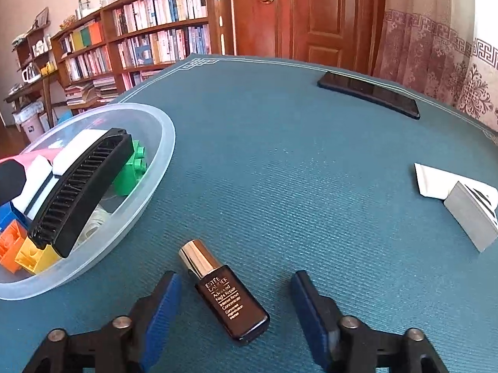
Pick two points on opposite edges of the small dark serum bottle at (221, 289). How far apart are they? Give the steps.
Real span ≈ 1.9 cm
Edges: (205, 302), (237, 278)
Span in the image = √((237 - 205)² + (302 - 278)²) = 40 px
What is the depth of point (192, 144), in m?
0.216
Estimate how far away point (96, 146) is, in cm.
14.0
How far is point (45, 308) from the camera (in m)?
0.116
